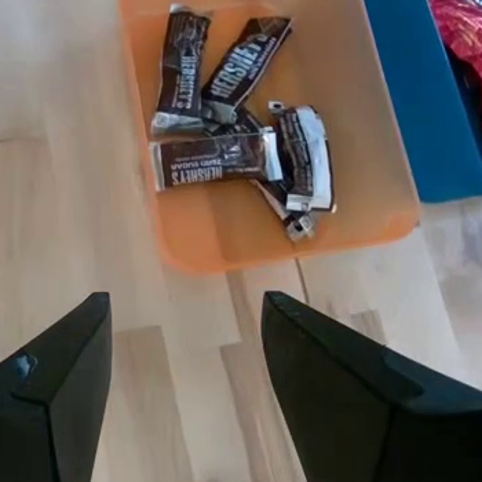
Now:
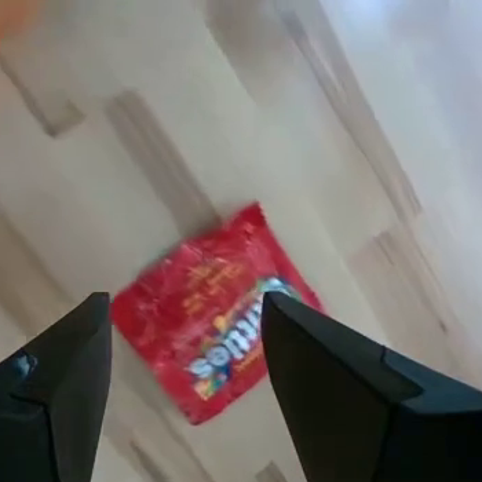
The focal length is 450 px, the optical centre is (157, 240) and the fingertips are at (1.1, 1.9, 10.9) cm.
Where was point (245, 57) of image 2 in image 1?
[460, 312]
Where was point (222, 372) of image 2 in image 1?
out of view
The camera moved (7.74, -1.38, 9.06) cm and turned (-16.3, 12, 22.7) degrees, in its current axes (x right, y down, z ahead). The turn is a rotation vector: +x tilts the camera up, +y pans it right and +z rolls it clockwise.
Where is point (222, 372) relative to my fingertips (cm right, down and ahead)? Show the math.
In image 1: out of view, so can't triangulate
Depth by eye ~ 20.1 cm
Right of the camera = (x - centre x) * depth / focal length = (222 - 157) * 20.1 / 450 = 2.9 cm
Down from the camera = (y - centre y) * depth / focal length = (372 - 240) * 20.1 / 450 = 5.9 cm
Offset = (right, down, depth) - fingertips = (2.9, 5.9, 20.1) - (1.1, 1.9, 10.9) = (1.8, 4.0, 9.2) cm
Would the fingertips close on that exact spot? no
